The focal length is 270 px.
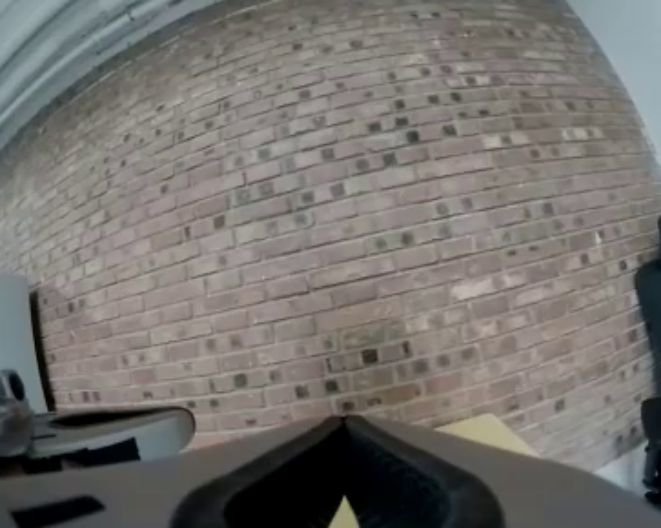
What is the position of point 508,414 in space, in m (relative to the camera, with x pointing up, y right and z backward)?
(-0.428, 0.511, -0.631)

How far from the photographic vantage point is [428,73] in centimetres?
78.6

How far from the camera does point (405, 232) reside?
0.735m

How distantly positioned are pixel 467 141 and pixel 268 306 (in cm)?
76.8

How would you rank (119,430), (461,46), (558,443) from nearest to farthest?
(119,430) → (558,443) → (461,46)

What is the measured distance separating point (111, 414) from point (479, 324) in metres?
0.776

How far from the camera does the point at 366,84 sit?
80.6 centimetres

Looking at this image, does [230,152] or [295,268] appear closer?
[295,268]

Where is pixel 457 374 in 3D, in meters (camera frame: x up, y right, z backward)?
(-0.300, 0.348, -0.669)

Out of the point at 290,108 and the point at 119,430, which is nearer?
the point at 119,430

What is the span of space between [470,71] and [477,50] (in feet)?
0.426

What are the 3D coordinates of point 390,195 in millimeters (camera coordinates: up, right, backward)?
(194, 168, -752)

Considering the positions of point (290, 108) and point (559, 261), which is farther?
point (290, 108)

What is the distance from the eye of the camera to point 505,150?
28.55 inches

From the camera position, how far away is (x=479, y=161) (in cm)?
73.2

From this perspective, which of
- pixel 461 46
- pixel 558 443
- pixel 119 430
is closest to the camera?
pixel 119 430

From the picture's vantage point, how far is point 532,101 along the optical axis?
0.731 meters

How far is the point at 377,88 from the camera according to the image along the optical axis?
80.0cm

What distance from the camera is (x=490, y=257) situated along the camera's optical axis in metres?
0.696

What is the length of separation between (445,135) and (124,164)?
1140mm

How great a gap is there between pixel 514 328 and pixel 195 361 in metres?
0.943

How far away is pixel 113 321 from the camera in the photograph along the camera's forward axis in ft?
2.696

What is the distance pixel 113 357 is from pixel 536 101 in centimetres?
172.6
